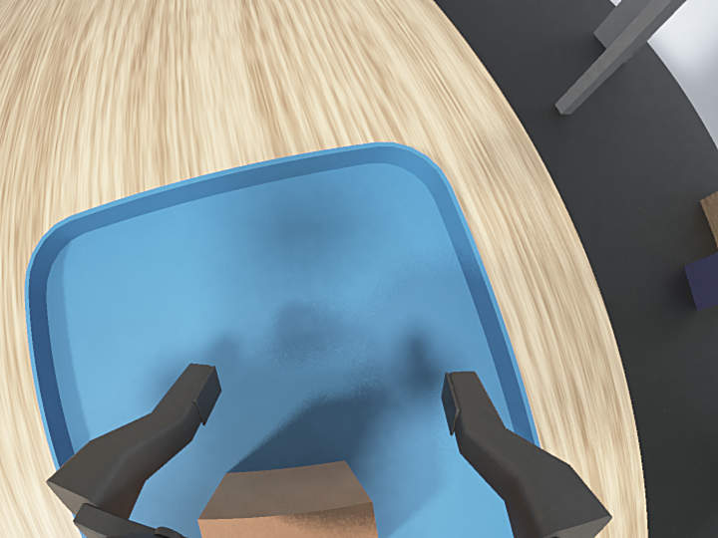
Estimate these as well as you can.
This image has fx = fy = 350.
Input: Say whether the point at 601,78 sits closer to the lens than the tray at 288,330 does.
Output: nope
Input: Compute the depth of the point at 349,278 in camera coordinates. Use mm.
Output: 150 millimeters
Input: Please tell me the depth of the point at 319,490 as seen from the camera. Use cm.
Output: 9.5 centimeters
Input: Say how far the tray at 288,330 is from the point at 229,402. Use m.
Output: 0.038 meters
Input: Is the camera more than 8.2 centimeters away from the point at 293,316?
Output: yep
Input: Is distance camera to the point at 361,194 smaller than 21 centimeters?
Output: yep
